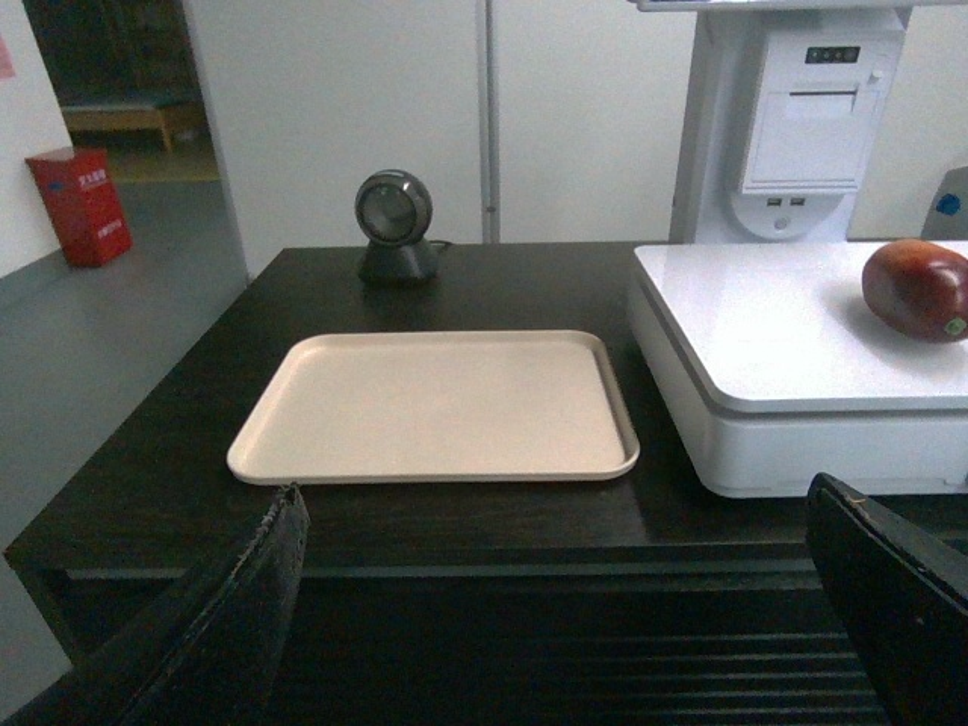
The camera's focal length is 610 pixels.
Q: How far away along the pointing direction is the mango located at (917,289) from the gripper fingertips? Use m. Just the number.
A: 0.285
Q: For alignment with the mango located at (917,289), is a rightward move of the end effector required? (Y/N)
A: Y
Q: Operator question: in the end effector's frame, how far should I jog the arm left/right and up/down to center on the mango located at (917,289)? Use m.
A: right 0.260, down 0.078
